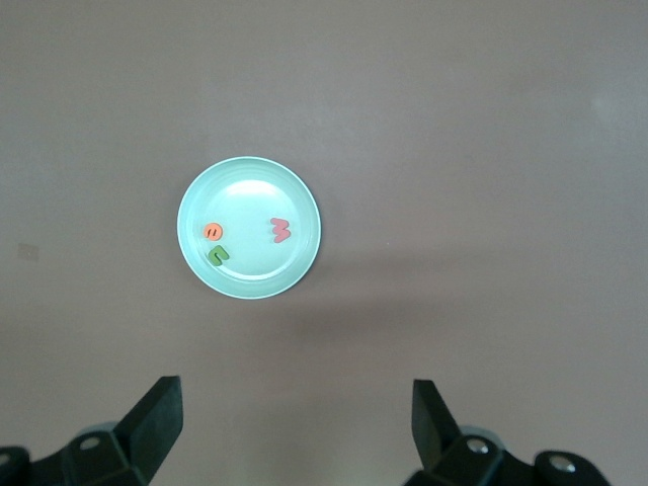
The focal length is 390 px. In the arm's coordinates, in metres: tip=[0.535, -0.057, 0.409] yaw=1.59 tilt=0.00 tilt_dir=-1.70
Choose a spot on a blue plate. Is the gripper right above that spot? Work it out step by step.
Blue plate: pixel (248, 215)
Where the gripper would land: (317, 253)
Gap right in the image ≈ -0.097 m
Gap up in the image ≈ 0.056 m
Image right, in the arm's axes = (cos(yaw), sin(yaw)) = (cos(1.59), sin(1.59)) = (-0.019, 1.000)
Image up, in the arm's axes = (-sin(yaw), cos(yaw)) = (-1.000, -0.019)
Move = gap right × image right + gap up × image up = -0.097 × (-0.019, 1.000) + 0.056 × (-1.000, -0.019) = (-0.054, -0.098) m
Target = tip + move = (0.535, -0.057) + (-0.054, -0.098) = (0.481, -0.155) m
Distance to move = √((-0.054)² + (-0.098)²) = 0.112 m
Lined up (within 0.02 m)? 0.112 ≥ 0.02, so no
